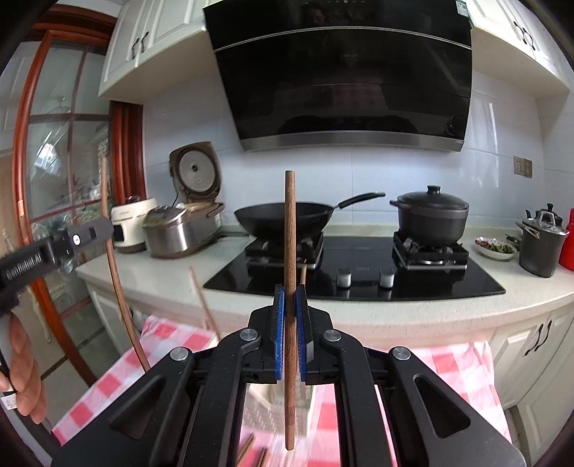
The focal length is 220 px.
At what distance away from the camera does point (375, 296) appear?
45.2 cm

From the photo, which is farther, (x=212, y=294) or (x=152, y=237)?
(x=152, y=237)

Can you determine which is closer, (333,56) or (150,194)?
(333,56)

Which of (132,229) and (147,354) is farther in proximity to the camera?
(132,229)

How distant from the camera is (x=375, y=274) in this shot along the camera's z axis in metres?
0.54

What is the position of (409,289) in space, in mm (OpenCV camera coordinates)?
(285, 122, 457)

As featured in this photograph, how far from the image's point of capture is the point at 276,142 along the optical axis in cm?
80.9

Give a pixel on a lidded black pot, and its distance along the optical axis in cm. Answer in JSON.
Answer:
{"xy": [432, 215], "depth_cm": 48.5}

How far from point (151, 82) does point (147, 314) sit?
3.480 ft

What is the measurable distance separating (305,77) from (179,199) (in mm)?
870

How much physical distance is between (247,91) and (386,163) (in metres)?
0.62

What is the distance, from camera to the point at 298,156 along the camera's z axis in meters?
0.90

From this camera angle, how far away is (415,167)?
0.79m

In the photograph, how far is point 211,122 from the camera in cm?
93.6

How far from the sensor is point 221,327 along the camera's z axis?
47.9cm

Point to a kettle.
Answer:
(541, 240)

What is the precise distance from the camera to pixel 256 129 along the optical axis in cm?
77.7

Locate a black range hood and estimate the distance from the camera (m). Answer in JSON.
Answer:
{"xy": [341, 72], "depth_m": 0.560}

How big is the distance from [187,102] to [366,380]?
4.208 ft

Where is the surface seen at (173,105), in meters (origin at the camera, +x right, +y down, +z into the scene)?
(-0.633, -0.729, 0.948)

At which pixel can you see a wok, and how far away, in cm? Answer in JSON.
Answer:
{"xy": [267, 221], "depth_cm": 56.8}

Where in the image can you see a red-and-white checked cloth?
(172, 345)

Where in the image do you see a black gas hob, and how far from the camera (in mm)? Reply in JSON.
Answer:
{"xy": [358, 266], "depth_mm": 604}
